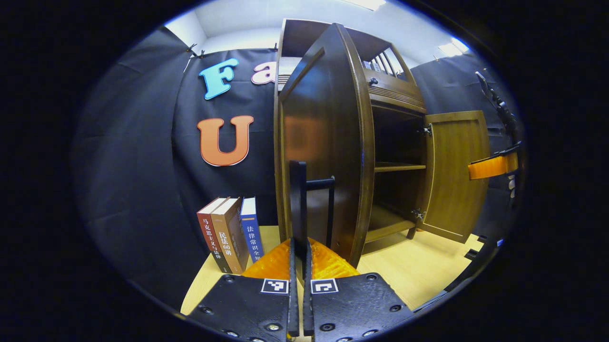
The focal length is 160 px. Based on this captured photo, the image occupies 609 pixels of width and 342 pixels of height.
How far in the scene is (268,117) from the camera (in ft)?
2.48

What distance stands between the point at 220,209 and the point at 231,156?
0.46 meters

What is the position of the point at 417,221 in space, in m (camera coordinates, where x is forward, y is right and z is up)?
(0.459, 0.472, -0.227)

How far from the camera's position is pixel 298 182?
0.341 ft

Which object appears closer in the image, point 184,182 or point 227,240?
point 227,240

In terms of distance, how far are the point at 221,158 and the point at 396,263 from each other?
0.93 m

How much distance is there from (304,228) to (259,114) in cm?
78.3

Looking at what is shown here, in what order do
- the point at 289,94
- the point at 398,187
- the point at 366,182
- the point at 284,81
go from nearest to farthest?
the point at 366,182
the point at 289,94
the point at 284,81
the point at 398,187

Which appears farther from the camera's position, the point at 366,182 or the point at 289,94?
the point at 289,94

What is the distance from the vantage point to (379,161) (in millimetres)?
751

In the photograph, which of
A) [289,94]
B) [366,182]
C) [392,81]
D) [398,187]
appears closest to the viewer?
[366,182]

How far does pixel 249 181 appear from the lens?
0.76 meters

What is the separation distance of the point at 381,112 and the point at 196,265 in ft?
4.10

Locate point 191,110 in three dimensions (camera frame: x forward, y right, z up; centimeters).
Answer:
(61.5, -61.6, 39.2)

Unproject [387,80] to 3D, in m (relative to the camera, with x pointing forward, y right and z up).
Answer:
(0.354, 0.279, 0.348)

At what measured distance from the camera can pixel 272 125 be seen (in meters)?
0.77

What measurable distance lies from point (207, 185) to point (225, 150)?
0.790 feet

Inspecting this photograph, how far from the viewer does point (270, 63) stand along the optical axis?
69.4 centimetres

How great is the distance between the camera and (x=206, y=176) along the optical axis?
697 mm

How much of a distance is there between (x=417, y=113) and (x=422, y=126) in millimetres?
67

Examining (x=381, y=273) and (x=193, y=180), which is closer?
(x=381, y=273)

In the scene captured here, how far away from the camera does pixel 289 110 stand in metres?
0.26

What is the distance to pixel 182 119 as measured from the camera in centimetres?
59.7
